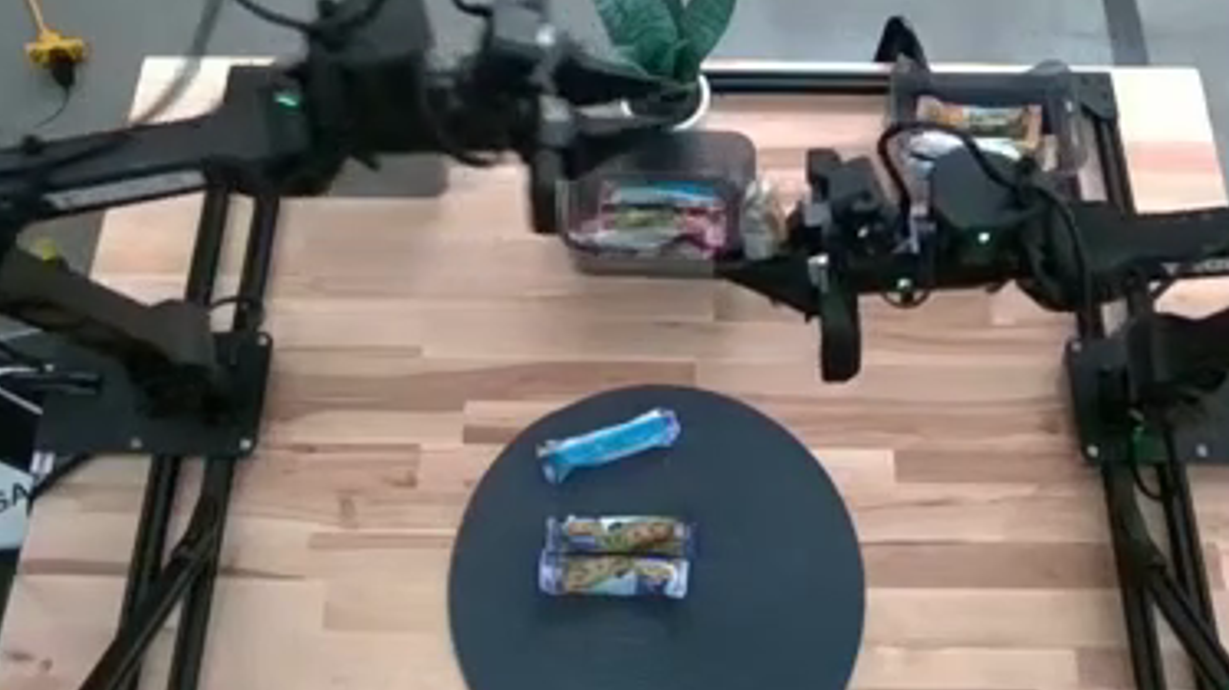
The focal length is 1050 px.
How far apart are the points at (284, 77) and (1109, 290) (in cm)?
58.4
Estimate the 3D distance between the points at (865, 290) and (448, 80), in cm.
33.1
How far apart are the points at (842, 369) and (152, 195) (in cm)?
47.5
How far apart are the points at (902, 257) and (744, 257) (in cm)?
11.7
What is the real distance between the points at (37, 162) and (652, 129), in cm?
39.0
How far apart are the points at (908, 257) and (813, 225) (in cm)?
7.5
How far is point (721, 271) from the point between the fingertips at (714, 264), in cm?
1.1
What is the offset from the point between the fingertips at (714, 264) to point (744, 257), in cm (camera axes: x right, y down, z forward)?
2.2, -0.5, 0.1
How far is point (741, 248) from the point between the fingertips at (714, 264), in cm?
2.3
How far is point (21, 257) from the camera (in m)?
0.745
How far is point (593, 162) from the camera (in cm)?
71.7
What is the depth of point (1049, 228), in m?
0.741
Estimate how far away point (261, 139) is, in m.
0.675
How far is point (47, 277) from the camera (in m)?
0.770
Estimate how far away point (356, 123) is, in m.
0.705
